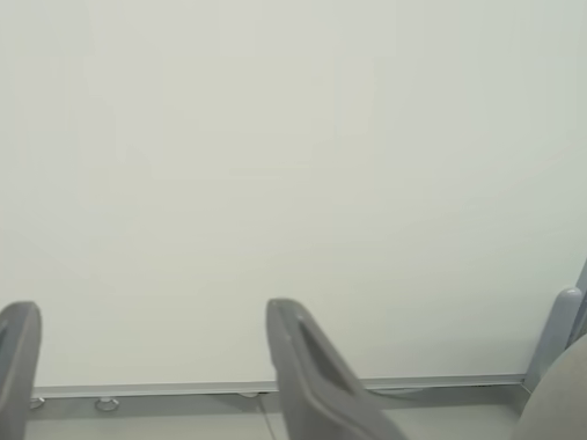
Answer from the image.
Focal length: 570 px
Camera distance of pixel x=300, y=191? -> about 78.5 centimeters
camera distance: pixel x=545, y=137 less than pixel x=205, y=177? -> no
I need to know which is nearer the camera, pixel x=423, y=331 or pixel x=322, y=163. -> pixel x=322, y=163
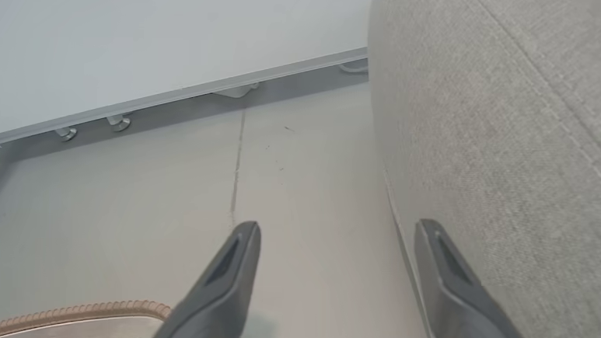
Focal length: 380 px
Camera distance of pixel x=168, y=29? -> about 64.6 centimeters
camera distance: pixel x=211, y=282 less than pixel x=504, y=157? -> yes
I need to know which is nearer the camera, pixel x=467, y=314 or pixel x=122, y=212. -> pixel x=467, y=314
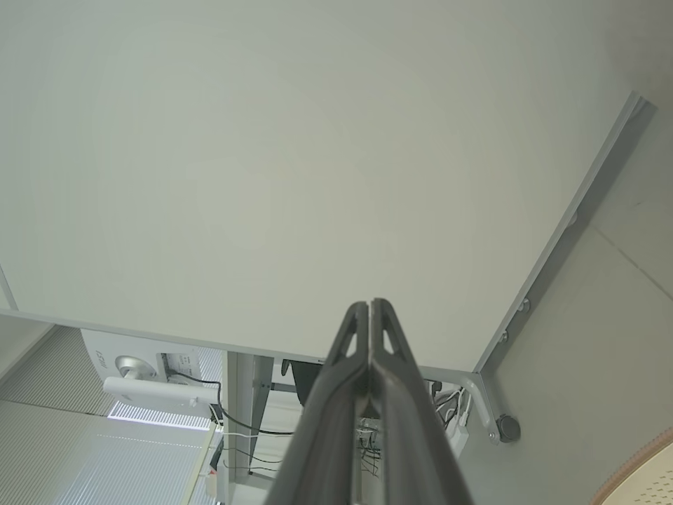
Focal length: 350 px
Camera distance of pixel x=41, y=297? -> about 85.7 centimeters
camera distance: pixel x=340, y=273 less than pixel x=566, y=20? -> no
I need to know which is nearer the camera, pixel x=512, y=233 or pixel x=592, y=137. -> pixel x=592, y=137
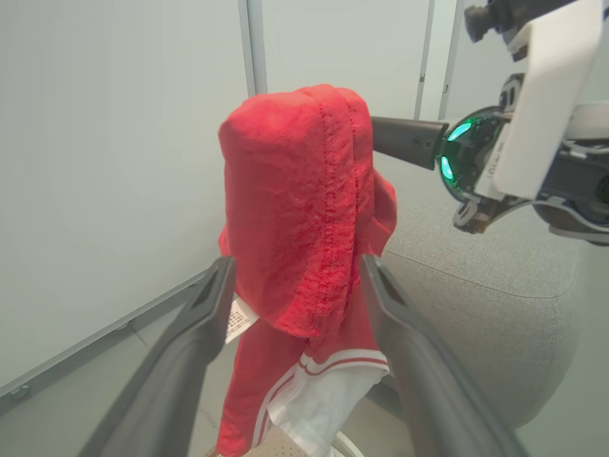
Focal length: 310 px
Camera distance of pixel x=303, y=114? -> about 16.0 centimeters
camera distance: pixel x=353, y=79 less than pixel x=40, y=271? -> no
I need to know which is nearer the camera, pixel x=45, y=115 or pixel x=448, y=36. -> pixel x=45, y=115
